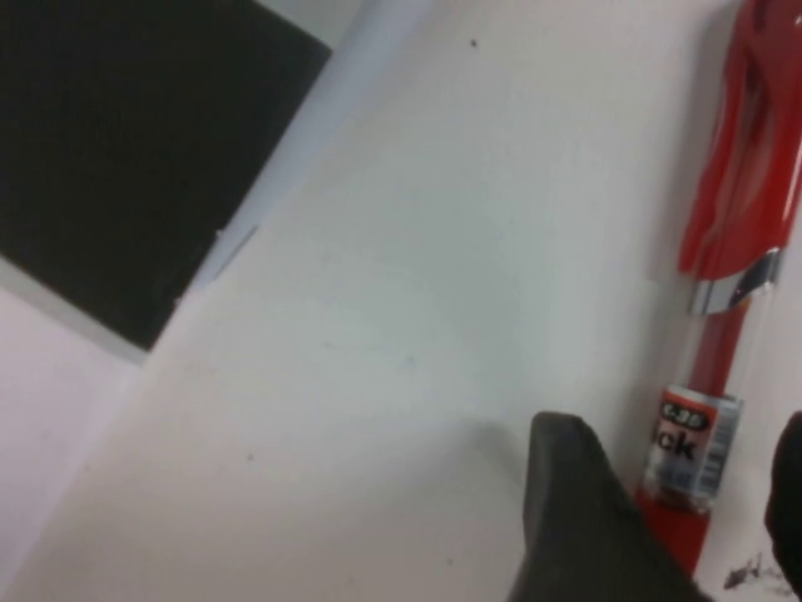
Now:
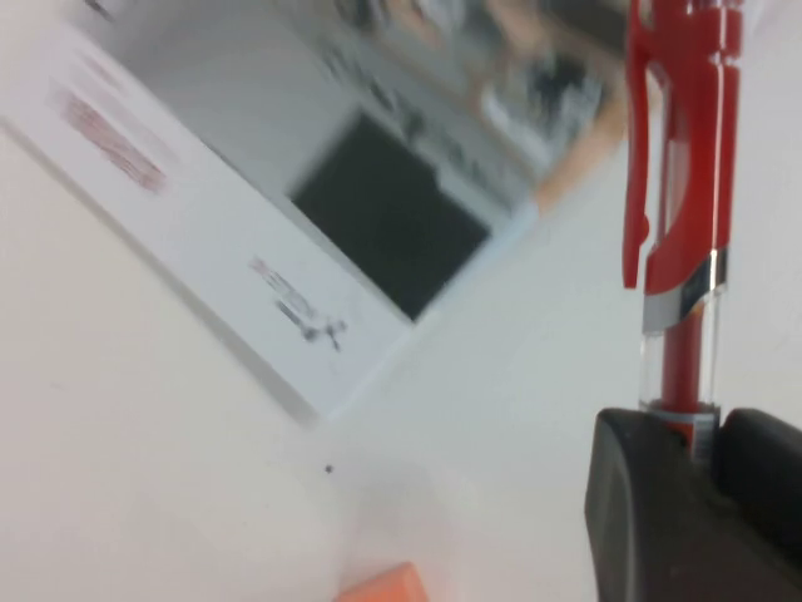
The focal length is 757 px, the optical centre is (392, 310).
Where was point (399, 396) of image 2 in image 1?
[113, 464]
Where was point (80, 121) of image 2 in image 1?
out of view
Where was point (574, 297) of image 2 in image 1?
[518, 119]
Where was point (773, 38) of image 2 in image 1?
out of view
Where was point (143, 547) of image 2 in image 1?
out of view
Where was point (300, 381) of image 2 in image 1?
out of view
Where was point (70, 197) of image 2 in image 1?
out of view
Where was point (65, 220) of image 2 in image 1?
out of view
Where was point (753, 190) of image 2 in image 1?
out of view
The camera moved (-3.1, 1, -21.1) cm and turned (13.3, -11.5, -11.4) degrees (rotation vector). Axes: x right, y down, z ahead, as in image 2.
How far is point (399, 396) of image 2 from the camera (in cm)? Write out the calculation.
Same point in image 1: (113, 464)
Lens distortion: small
Without the rotation = (113, 464) rotated by (-13.3, 11.5, 11.4) degrees = (220, 598)
Shift in y = 598 − 396 = 202 px
Pixels from centre = 598 − 310 = 288 px
Depth = (focal length × move down − pixels from centre × move ahead) ÷ shift = (757 × 1 − 288 × (-21.1)) ÷ 202 = (757 − (-6076.8)) ÷ 202 = 6833.8 ÷ 202 = 33.8 cm
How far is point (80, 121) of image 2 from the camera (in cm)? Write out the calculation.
Same point in image 1: out of view, so can't triangulate
Depth by eye ≈ 37.5 cm
